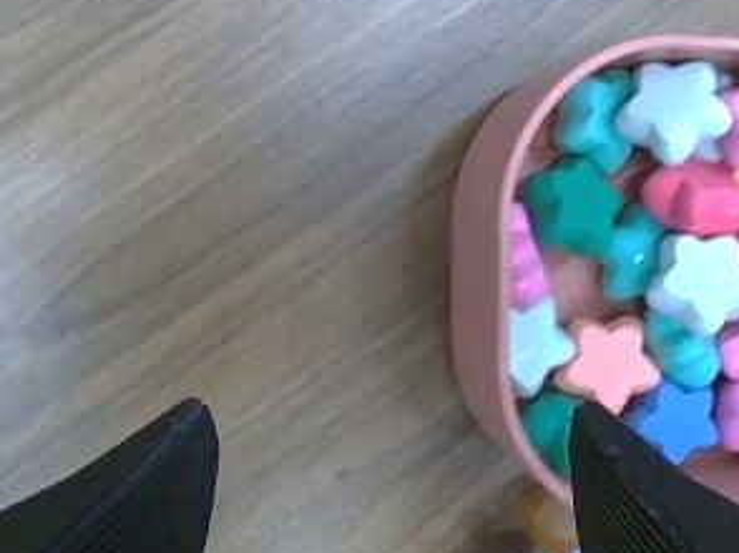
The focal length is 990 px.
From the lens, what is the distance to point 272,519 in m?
0.230

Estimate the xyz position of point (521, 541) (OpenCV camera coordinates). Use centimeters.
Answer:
(3.6, 6.3, 23.1)

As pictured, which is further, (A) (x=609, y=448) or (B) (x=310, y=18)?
(B) (x=310, y=18)

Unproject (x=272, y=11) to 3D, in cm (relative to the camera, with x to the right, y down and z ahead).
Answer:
(-2.1, -5.8, 22.0)

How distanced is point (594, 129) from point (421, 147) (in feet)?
0.132

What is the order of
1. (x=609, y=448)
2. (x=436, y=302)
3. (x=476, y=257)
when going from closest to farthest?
(x=609, y=448)
(x=476, y=257)
(x=436, y=302)

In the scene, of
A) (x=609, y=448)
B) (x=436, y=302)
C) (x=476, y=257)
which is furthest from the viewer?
(x=436, y=302)

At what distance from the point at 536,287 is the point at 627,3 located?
0.076 meters

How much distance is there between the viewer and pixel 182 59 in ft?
0.711

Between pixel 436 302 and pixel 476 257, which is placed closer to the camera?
pixel 476 257

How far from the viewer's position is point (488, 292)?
0.647 feet

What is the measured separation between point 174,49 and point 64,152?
1.27 inches

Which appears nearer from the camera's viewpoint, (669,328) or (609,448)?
(609,448)

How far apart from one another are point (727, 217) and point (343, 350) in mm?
92

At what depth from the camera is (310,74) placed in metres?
0.223

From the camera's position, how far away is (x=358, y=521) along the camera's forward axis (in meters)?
0.235

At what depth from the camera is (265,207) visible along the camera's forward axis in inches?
8.79

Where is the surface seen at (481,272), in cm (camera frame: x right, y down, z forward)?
(2.3, -0.1, 20.2)

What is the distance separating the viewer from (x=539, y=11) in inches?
9.15

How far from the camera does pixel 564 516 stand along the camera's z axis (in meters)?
0.230

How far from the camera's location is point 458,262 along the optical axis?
0.217 m
